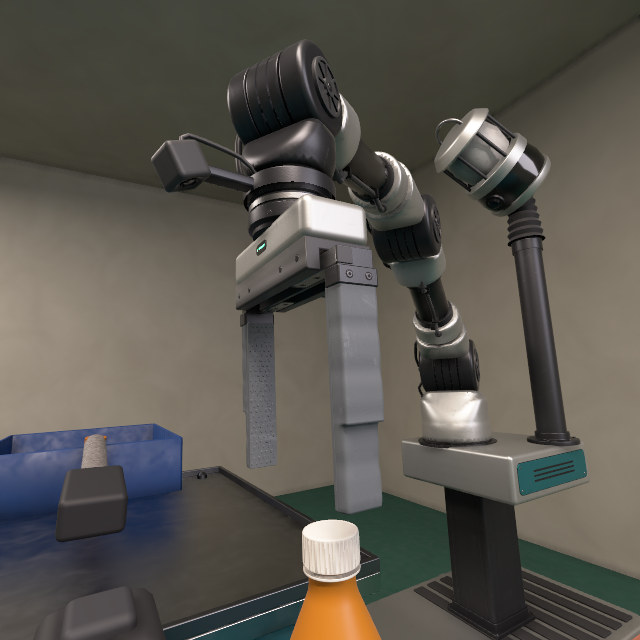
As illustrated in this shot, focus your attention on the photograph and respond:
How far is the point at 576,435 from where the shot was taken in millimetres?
2151

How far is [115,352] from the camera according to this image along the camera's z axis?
10.145 feet

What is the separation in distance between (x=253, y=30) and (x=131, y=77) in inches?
31.53

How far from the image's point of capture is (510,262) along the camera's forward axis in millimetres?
2545

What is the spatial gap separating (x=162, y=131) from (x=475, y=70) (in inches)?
81.95

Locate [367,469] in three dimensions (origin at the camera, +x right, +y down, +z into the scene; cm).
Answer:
(2.5, 7.8, 20.2)

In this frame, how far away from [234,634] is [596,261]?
241.0 cm

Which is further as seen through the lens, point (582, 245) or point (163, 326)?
point (163, 326)

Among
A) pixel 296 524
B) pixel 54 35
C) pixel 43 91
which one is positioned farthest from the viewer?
pixel 43 91

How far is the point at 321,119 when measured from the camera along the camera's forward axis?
0.280 metres

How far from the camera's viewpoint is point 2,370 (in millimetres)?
2723

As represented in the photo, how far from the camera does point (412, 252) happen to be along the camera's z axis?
0.590 metres

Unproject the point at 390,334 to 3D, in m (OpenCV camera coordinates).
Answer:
(0.649, 0.133, 3.555)

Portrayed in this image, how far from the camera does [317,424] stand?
3.885 meters

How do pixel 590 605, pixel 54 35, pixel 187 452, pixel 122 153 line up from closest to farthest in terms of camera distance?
pixel 590 605
pixel 54 35
pixel 122 153
pixel 187 452

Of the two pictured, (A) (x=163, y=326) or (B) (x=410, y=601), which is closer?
(B) (x=410, y=601)

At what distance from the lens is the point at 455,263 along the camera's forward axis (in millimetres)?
2940

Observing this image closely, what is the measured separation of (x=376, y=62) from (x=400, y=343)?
6.945 feet

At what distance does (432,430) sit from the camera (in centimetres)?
78.4

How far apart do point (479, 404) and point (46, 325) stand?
3.183 m

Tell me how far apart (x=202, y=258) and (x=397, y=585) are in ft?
9.542

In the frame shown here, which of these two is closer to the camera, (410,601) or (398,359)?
(410,601)

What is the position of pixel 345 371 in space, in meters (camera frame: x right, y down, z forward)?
(0.013, 0.027, 0.200)
